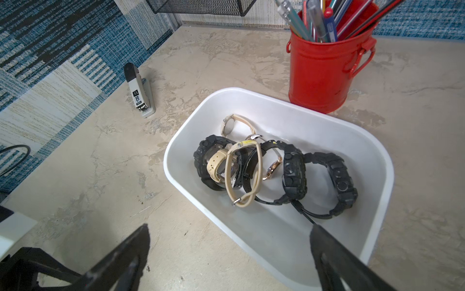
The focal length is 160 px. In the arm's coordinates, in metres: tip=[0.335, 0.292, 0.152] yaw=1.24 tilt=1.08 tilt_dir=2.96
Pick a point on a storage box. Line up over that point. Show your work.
Storage box: at (377, 161)
Where the gripper would land: (250, 247)
Offset right in the image ≈ 0.132 m
Offset up in the image ≈ 0.069 m
Image right, in the arm's axes = (cos(yaw), sin(yaw)) = (cos(1.24), sin(1.24)) = (0.325, 0.946)
Image up, in the arm's axes = (-sin(yaw), cos(yaw)) = (-0.946, 0.325)
Move = offset right × image right + offset up × image up = 0.132 × (0.325, 0.946) + 0.069 × (-0.946, 0.325) = (-0.022, 0.147) m
Target = tip + move = (0.335, 0.292) + (-0.022, 0.147) = (0.313, 0.439) m
Length of the move = √((-0.022)² + 0.147²) = 0.149 m
Lined up already (within 0.02 m)? 0.149 ≥ 0.02, so no
